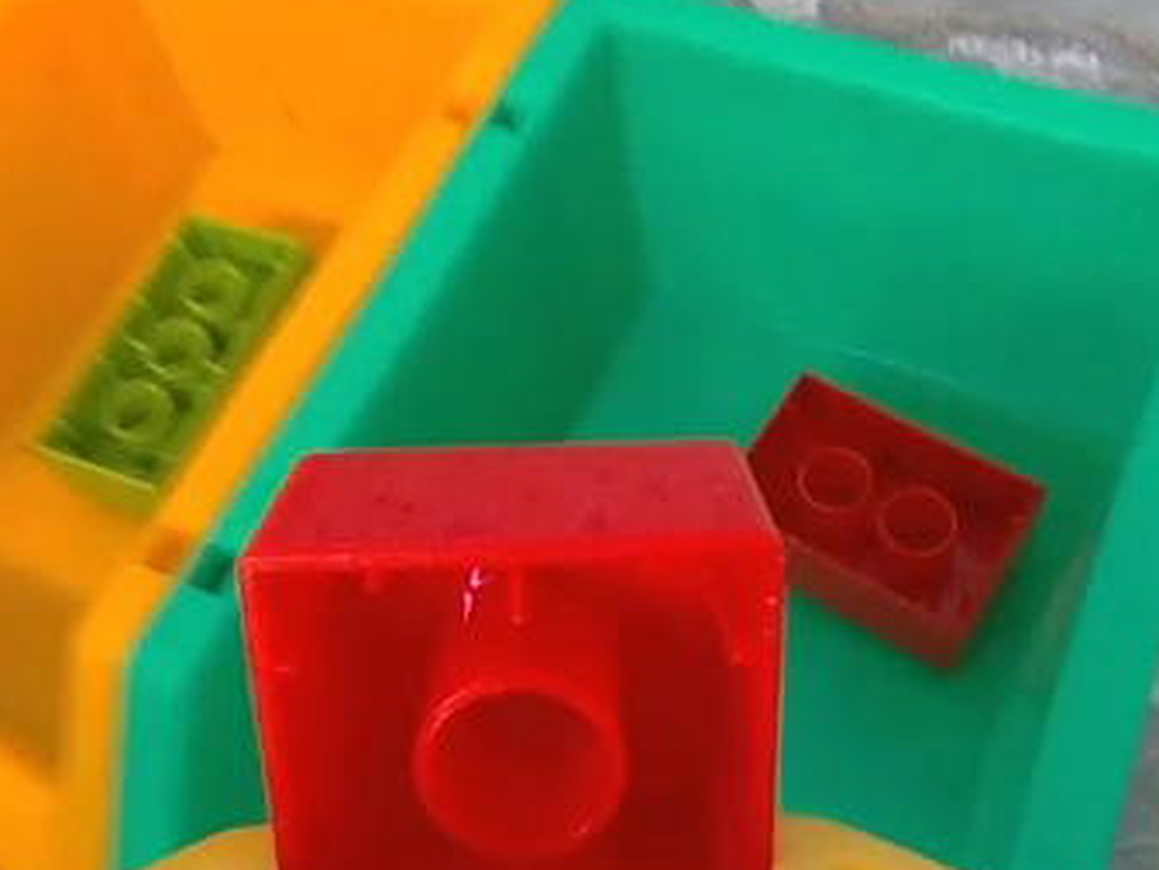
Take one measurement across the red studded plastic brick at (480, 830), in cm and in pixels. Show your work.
Physical span ≈ 2.7 cm
Opposite edges: (276, 830), (772, 830)
Span in the image = 772 - 276 = 496 px
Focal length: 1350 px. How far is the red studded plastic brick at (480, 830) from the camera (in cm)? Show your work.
Distance from the camera = focal length * physical span / span in the image = 1350 * 2.7 / 496 = 7.3 cm
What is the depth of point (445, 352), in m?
0.214
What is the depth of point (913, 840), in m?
0.222
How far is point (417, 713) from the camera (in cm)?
7.3
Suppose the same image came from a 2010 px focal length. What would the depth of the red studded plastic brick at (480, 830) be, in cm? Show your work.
Distance from the camera = focal length * physical span / span in the image = 2010 * 2.7 / 496 = 10.9 cm
